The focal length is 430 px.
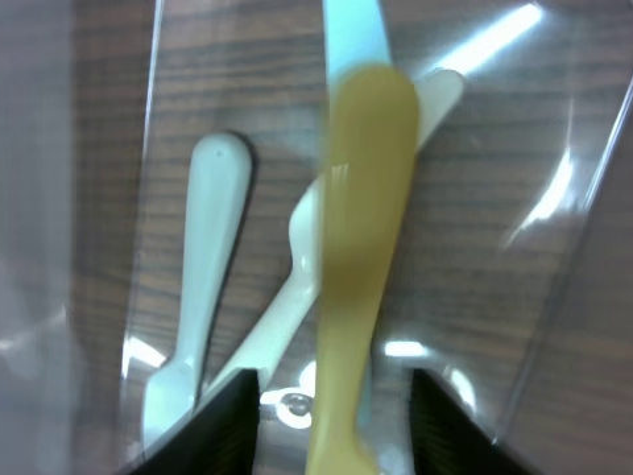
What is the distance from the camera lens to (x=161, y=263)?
176 mm

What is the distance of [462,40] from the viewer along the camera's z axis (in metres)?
0.135

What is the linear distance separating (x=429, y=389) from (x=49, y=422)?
0.210m

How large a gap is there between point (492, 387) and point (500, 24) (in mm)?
129

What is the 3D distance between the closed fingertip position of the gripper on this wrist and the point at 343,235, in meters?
0.061

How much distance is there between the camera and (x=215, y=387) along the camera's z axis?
0.609 feet

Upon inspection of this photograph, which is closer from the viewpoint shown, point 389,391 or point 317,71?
point 317,71

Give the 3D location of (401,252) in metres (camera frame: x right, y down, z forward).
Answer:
(0.031, 0.006, 0.157)

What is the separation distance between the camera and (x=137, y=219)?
17.3cm

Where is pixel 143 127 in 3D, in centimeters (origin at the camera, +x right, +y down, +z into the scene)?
(-6.6, -4.2, 16.3)

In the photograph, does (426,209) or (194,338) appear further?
(194,338)

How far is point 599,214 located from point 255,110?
124mm

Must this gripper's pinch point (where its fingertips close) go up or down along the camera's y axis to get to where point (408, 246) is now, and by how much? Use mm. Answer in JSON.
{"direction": "up", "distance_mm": 31}

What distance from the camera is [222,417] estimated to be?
0.069 metres

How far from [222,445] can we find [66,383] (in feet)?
0.573

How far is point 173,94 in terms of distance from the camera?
0.517 ft

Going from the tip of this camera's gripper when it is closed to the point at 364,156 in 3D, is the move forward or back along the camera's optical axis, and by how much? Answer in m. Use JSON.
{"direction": "forward", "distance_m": 0.043}

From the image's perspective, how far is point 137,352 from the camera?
7.46 inches

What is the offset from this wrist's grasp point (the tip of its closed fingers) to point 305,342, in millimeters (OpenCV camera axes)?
(-6, 8, 79)

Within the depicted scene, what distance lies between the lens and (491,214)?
14.7 centimetres

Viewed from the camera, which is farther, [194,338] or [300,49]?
[194,338]

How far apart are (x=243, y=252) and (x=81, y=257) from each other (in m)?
0.073

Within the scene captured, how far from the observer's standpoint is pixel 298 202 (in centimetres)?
15.9

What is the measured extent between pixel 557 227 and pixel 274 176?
101mm

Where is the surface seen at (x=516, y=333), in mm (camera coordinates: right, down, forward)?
(74, 35, 156)
